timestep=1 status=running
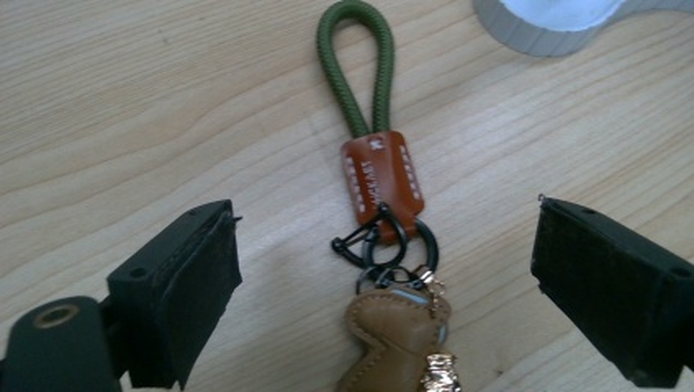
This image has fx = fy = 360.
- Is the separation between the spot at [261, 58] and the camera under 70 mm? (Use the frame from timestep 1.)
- No.
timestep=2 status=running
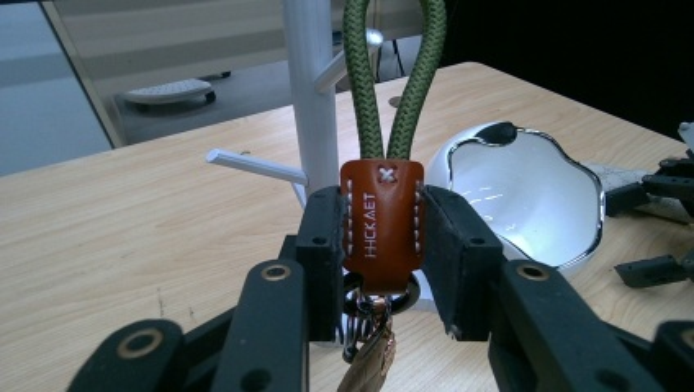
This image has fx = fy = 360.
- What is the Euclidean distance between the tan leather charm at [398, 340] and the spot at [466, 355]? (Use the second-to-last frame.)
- Roughly 29 mm.
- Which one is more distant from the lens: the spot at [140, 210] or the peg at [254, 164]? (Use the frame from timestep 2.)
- The spot at [140, 210].
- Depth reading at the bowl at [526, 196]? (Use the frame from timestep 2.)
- Roughly 308 mm.
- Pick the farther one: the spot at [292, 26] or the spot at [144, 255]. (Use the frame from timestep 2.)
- The spot at [144, 255].
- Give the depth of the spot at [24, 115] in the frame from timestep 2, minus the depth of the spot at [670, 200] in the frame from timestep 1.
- 1018 mm.
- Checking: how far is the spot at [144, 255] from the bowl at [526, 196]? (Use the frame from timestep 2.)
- Roughly 345 mm.
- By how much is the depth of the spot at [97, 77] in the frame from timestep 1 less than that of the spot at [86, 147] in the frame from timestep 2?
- 1160 mm.
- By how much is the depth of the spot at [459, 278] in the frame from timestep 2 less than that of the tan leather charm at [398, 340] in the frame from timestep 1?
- 35 mm.
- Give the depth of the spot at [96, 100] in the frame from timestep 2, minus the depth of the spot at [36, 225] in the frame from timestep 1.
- 1128 mm.
